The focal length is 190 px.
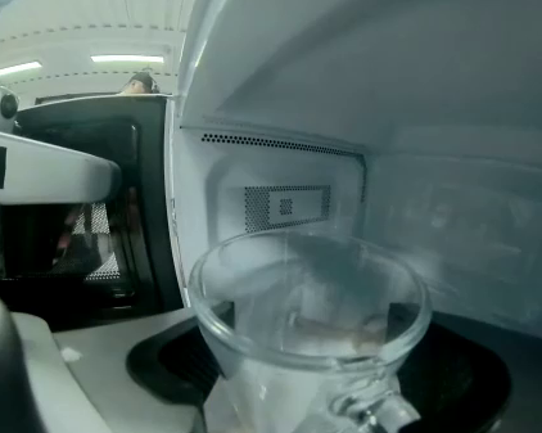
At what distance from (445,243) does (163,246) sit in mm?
314

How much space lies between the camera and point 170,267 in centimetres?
18.2

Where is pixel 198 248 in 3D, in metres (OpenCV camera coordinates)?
(-0.067, 0.029, 0.179)

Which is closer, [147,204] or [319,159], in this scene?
[147,204]

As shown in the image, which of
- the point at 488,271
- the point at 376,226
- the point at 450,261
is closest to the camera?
the point at 488,271

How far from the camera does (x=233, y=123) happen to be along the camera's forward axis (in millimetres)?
147

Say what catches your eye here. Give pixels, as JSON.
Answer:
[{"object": "clear glass cup", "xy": [305, 351]}]

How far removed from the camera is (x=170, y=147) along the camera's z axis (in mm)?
155

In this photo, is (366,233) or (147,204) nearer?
(147,204)

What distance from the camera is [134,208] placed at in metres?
0.16

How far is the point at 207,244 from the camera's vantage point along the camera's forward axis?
18.3 cm

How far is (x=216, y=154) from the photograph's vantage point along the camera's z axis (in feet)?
0.55

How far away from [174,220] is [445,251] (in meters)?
0.30

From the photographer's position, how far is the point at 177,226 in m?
0.17

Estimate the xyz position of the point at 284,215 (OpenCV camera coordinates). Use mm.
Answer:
(17, -2, 250)

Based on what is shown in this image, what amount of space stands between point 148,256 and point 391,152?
0.31 m

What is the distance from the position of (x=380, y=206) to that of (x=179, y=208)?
261 mm

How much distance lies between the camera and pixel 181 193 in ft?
0.53
